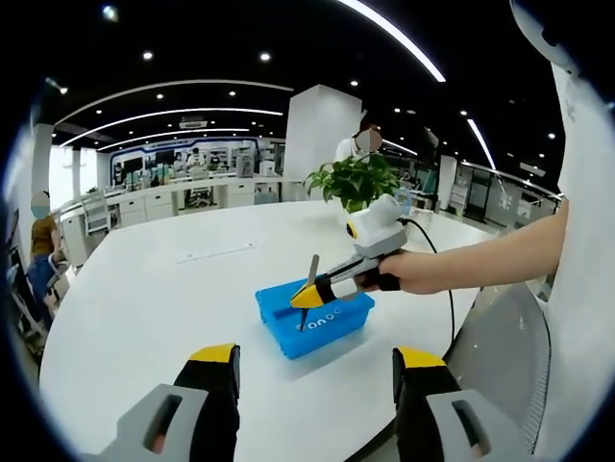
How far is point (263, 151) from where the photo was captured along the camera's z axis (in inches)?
218.14

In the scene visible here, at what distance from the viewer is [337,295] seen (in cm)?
25.7

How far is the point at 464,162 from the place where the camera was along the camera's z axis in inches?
174.78

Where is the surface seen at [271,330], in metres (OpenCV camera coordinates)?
(-0.075, 0.124, 0.290)

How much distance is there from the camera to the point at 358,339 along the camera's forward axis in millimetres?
311

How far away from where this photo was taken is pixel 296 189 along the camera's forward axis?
344.4 cm

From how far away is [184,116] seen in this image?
3643mm

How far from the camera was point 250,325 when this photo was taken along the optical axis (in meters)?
0.316

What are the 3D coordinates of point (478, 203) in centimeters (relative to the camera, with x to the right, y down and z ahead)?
(454.6, -133.3, 442.6)

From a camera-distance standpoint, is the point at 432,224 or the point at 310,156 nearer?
the point at 432,224

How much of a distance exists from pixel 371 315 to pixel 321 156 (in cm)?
306.3

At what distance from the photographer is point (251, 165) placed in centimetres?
311.2

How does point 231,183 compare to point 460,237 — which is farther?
point 231,183

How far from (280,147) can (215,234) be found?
5.493 metres

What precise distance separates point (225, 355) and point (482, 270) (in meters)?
0.268

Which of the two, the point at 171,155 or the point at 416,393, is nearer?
the point at 416,393

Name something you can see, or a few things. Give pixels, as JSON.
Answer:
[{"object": "container", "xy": [283, 331]}]

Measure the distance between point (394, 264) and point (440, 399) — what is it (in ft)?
0.679
